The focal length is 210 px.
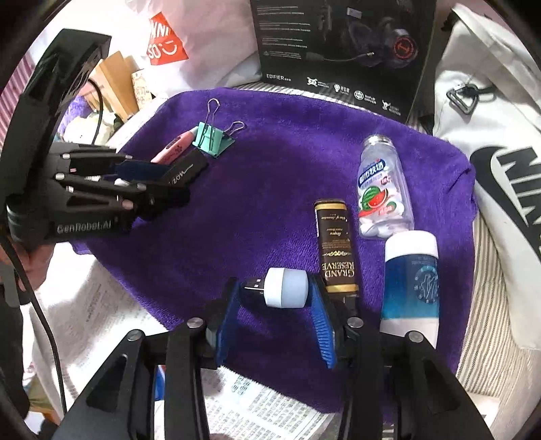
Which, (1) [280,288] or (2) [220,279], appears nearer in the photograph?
(1) [280,288]

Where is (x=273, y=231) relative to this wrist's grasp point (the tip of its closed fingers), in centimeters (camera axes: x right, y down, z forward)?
(-0.2, -3.6, 1.7)

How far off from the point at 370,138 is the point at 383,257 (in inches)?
3.72

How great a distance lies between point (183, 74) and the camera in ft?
0.70

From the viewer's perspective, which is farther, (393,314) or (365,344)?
(393,314)

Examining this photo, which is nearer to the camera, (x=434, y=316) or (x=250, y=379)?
(x=434, y=316)

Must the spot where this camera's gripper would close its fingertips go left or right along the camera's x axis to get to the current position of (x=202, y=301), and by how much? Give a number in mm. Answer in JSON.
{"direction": "left", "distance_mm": 50}

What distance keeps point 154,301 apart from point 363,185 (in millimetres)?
167

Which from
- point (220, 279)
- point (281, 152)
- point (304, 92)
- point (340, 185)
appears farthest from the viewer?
point (304, 92)

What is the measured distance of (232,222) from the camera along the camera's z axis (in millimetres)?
153

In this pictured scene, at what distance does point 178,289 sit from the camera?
0.440 ft

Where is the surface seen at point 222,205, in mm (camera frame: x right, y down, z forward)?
(-42, -20, 160)

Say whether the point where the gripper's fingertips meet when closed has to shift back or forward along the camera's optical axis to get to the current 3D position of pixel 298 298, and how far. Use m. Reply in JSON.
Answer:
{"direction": "back", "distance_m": 0.022}

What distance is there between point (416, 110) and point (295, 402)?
1.077 feet

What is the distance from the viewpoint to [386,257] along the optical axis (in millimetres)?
112

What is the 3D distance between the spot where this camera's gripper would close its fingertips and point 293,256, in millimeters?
23

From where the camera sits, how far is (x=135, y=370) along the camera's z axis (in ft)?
0.15

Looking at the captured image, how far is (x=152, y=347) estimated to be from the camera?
0.06 meters

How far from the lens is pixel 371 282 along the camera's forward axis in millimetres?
122

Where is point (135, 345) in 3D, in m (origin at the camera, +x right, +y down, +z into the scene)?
(-0.052, 0.043, 0.056)

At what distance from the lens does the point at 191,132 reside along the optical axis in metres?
0.19

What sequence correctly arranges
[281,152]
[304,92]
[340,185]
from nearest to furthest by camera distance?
[340,185] < [281,152] < [304,92]

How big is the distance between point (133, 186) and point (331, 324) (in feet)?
0.48

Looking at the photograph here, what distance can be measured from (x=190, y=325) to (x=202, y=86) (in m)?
0.32

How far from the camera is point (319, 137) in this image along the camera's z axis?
0.18m

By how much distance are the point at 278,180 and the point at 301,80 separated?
0.572 ft

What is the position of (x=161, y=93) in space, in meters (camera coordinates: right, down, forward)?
(-0.207, -0.249, 0.274)
